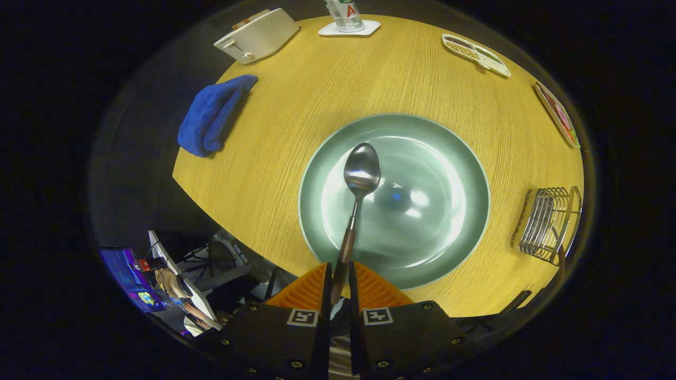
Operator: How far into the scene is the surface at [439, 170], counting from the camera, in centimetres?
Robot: ~16.8 cm
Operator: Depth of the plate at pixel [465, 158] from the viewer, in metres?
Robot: ~0.147 m
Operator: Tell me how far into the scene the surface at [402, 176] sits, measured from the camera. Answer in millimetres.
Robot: ~181 mm
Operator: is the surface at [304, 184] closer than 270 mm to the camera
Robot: Yes
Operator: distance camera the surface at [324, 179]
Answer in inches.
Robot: ~7.7 in
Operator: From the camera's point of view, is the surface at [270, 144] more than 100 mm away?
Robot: Yes
